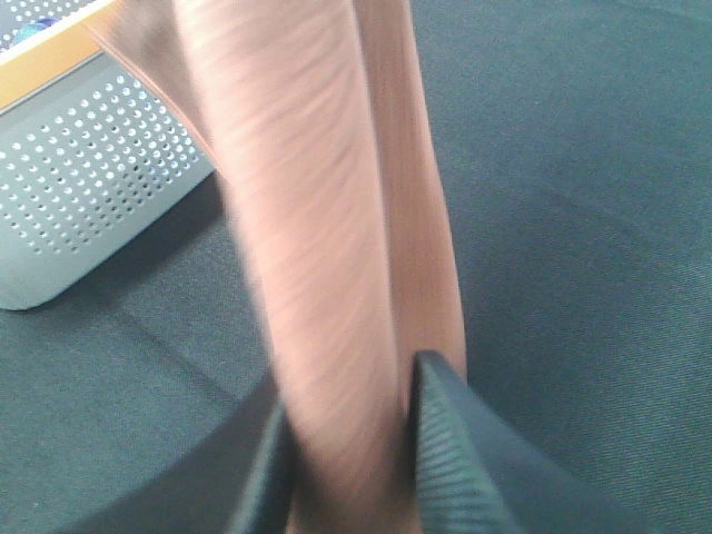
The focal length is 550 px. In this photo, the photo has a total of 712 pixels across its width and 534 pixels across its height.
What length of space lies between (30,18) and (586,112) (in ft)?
1.589

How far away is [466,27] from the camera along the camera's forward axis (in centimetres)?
57.5

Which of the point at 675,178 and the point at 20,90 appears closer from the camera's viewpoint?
the point at 20,90

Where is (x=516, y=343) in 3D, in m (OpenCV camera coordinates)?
(0.105, 0.062, 0.365)

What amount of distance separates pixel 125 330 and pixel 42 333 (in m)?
0.057

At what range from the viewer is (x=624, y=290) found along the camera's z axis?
0.382 metres

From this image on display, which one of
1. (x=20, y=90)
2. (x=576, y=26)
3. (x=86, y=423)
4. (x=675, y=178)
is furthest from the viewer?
(x=576, y=26)

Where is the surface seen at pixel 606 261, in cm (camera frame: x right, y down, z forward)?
(17.7, 1.0, 39.5)

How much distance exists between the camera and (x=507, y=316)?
37.6cm

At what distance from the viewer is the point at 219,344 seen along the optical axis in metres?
0.379

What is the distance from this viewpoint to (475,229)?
418mm

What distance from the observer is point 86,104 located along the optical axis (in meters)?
0.321

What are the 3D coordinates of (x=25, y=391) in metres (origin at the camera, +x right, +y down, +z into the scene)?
(-0.217, 0.094, 0.368)

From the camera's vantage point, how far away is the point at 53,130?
0.314m

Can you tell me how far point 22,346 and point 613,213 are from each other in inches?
17.05

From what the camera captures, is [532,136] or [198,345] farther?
[532,136]

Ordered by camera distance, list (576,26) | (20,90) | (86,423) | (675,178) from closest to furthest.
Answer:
(20,90) < (86,423) < (675,178) < (576,26)

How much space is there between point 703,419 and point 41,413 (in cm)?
40.6

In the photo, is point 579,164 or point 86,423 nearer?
point 86,423

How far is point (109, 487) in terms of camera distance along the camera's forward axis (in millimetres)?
330

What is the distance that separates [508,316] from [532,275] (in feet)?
0.125

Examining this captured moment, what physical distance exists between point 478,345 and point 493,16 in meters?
0.382

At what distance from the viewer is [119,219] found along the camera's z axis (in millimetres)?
394
